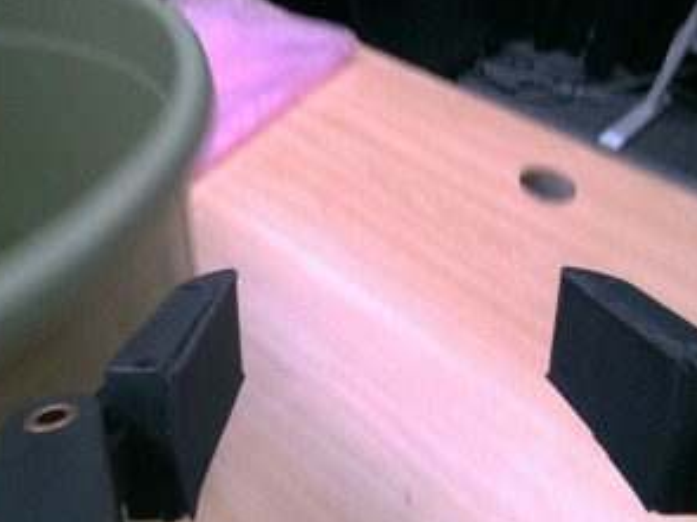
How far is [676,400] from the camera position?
0.216 ft

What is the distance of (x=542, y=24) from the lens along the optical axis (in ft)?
6.936

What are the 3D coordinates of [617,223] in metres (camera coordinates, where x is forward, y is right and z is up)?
(0.415, 0.220, 0.031)

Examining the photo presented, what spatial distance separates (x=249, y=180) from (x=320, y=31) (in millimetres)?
298

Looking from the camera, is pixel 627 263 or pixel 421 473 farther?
pixel 627 263

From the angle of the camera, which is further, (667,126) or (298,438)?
(667,126)

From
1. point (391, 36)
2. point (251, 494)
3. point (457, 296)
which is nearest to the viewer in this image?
point (251, 494)

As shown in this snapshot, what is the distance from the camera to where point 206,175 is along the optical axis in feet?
1.405

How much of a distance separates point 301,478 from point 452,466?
0.080m

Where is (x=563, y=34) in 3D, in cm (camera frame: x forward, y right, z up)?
(210.0, 88.6, 93.4)

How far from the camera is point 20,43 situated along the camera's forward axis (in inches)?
9.36

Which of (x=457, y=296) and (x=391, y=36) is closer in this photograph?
(x=457, y=296)

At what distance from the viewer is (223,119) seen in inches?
19.13

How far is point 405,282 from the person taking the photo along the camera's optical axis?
0.358 m

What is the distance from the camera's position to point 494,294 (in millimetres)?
356

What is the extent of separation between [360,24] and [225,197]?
1469mm

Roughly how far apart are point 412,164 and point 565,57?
199.6cm

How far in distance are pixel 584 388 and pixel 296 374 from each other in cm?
23.2

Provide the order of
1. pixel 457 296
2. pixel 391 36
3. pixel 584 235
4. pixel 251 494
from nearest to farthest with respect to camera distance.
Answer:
pixel 251 494 < pixel 457 296 < pixel 584 235 < pixel 391 36

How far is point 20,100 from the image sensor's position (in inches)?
9.83

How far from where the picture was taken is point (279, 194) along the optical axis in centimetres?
41.6

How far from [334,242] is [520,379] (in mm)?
161

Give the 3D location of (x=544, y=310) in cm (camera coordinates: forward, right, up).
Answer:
(34.8, 13.4, -3.4)
